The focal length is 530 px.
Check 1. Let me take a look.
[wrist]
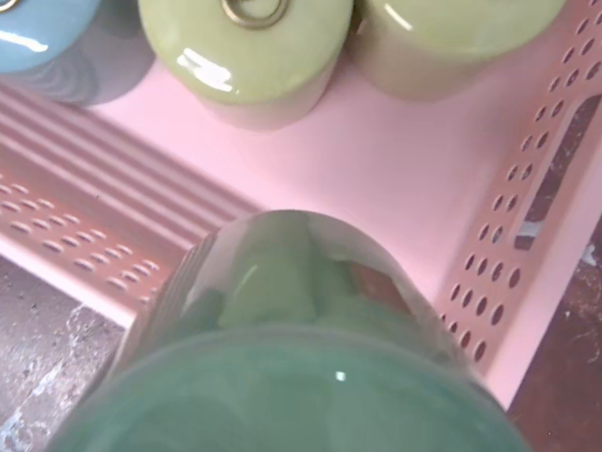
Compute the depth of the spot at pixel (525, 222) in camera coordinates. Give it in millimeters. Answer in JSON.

{"result_mm": 237}

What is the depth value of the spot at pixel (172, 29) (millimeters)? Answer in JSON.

{"result_mm": 185}

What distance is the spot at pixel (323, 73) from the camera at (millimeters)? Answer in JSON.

{"result_mm": 196}

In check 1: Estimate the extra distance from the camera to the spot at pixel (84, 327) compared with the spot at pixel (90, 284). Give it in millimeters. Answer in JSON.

{"result_mm": 82}

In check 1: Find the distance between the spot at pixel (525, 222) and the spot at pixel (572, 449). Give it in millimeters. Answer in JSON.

{"result_mm": 124}

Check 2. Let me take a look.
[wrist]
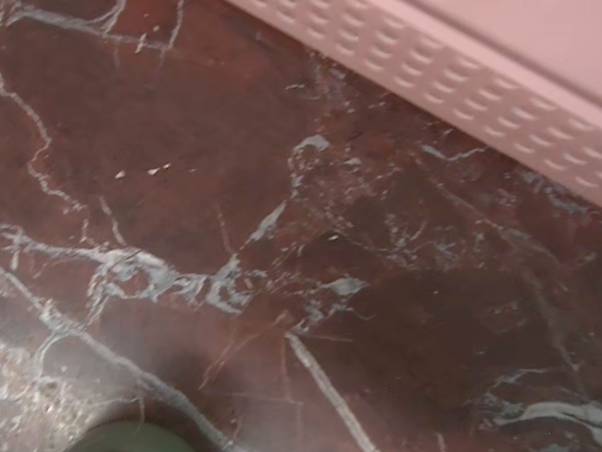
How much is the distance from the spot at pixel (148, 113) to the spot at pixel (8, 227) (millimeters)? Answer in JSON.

{"result_mm": 80}

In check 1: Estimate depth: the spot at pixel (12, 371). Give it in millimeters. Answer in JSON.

{"result_mm": 281}

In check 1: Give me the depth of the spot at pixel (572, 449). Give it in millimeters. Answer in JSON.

{"result_mm": 286}

